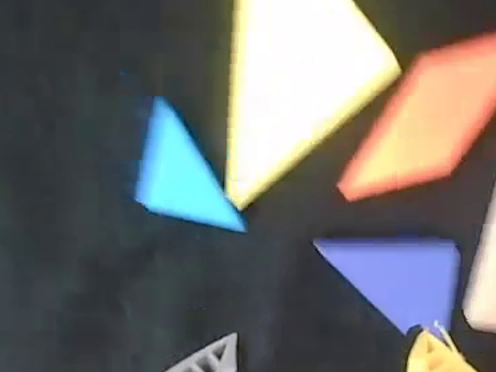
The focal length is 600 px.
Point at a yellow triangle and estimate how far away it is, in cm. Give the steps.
Position in the image: (310, 59)
Edges: (230, 75), (387, 82)
Span in pixels = √((387 - 230)² + (82 - 75)²) = 157 px
Actual span ≈ 4.9 cm
Distance = focal length × actual span / span in pixels = 600 × 4.9 / 157 = 18.7 cm
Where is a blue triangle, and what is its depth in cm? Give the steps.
Position in the image: (176, 186)
Edges: (139, 202), (205, 161)
Span in pixels = √((205 - 139)² + (202 - 161)²) = 78 px
Actual span ≈ 2.7 cm
Distance = focal length × actual span / span in pixels = 600 × 2.7 / 78 = 20.8 cm
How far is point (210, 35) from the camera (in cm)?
18.6
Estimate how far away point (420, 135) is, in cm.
19.6
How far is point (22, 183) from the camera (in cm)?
20.3
